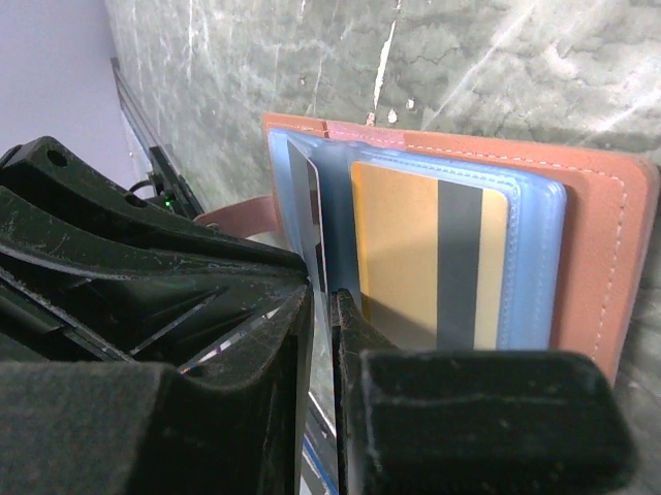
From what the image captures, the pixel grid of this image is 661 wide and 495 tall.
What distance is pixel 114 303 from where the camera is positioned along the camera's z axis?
16.4cm

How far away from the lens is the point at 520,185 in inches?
3.48

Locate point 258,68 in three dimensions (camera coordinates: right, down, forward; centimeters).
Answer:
(-3.7, -8.2, 18.8)

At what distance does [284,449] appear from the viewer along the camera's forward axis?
73mm

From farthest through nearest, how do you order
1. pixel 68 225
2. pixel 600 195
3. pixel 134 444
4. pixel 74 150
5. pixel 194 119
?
1. pixel 74 150
2. pixel 194 119
3. pixel 68 225
4. pixel 600 195
5. pixel 134 444

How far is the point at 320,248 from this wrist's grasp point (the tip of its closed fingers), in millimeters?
20

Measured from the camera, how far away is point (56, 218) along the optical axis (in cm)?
14.4

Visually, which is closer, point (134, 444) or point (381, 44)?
point (134, 444)

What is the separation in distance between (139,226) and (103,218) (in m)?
0.01

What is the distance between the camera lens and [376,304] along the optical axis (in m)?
0.14

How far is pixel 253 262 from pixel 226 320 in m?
0.03

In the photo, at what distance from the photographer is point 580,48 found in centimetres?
7.5

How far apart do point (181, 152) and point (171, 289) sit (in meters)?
0.24

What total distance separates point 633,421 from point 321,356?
0.16 metres

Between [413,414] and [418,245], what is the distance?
90mm

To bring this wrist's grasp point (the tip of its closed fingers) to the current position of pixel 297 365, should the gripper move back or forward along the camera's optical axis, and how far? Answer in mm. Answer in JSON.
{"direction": "back", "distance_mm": 55}

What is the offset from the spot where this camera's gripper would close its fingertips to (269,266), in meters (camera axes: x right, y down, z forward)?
(-0.028, -0.007, 0.031)

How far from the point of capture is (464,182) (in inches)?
3.89

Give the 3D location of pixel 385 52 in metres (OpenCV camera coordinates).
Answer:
(0.014, -0.056, 0.117)

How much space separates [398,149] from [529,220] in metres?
0.05

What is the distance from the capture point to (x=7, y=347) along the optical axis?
144 millimetres

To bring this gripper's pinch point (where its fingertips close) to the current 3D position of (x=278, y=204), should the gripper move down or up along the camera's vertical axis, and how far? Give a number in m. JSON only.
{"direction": "up", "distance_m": 0.036}

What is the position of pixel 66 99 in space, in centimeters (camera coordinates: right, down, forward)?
(-37.2, -19.9, 55.0)

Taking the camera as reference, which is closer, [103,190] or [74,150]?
[103,190]

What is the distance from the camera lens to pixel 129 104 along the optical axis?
1.768ft

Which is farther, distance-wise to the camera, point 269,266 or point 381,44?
point 269,266

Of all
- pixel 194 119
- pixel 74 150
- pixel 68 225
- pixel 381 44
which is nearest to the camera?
pixel 381 44
